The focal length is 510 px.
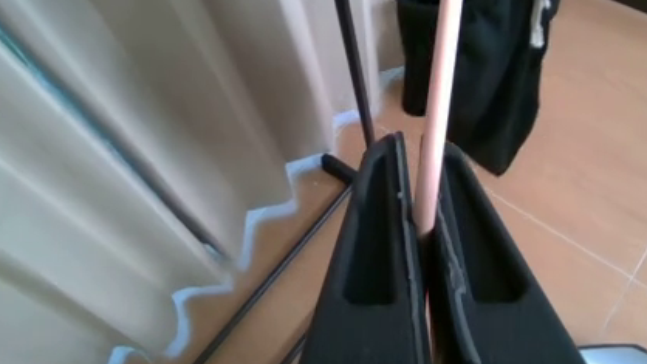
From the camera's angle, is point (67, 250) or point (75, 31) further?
point (67, 250)

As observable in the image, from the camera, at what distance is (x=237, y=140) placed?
3.591ft

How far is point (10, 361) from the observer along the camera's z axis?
968mm

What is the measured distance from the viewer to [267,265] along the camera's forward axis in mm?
1304

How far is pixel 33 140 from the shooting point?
0.777 m

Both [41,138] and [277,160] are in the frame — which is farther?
[277,160]

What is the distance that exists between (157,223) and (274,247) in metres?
0.370

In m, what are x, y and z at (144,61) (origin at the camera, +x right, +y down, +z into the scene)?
(-0.292, -0.200, 0.862)

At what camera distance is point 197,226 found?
3.644 ft

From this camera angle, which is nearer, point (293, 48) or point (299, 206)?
point (293, 48)

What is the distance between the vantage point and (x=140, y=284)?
3.746ft

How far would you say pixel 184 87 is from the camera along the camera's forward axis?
0.938 meters

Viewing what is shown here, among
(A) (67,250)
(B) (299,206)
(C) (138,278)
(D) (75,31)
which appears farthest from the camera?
(B) (299,206)

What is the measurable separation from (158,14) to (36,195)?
0.349 m

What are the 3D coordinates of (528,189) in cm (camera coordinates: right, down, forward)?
(51.8, 1.9, 123.0)

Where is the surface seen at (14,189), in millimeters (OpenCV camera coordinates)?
(-466, 11, 813)

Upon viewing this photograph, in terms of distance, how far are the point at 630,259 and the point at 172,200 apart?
1.004 metres

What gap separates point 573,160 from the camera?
48.90 inches

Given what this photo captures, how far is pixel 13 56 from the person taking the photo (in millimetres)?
681

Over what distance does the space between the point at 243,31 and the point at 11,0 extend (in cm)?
40.9

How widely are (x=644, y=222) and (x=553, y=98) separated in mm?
419

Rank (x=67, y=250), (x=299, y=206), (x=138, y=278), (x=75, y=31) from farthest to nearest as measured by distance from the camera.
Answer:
(x=299, y=206) > (x=138, y=278) > (x=67, y=250) > (x=75, y=31)

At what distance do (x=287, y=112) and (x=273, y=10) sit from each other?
310 millimetres
